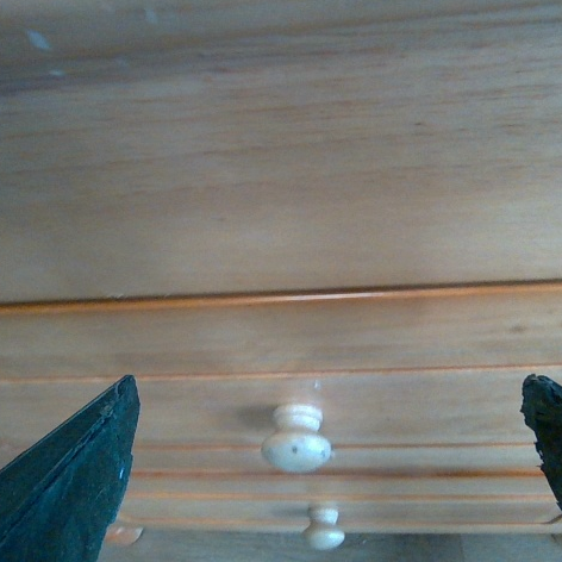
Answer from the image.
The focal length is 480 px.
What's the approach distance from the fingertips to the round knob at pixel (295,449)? Approximately 3.6 cm.
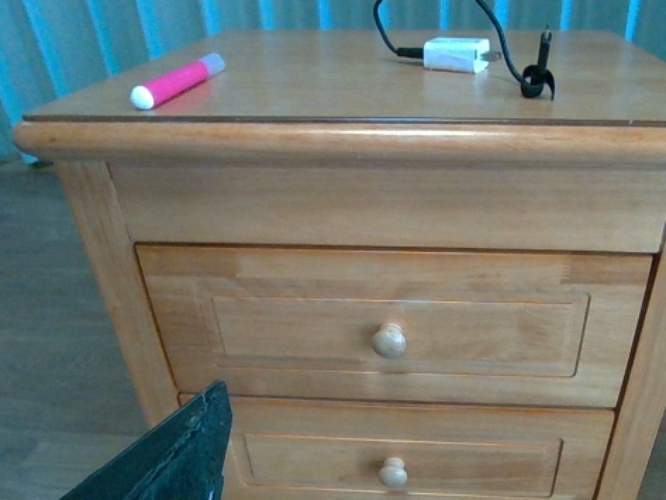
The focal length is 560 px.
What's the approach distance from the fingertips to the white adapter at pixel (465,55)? Approximately 39.9 cm.
